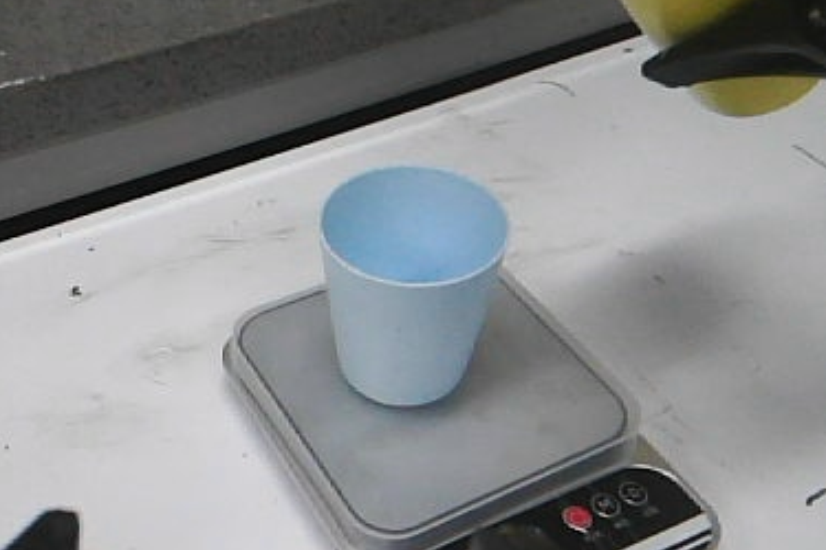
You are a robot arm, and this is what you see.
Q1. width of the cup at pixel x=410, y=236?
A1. 6.3 centimeters

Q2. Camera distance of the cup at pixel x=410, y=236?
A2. 46.1 centimeters

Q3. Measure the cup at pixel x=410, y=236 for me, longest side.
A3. 9.9 centimeters

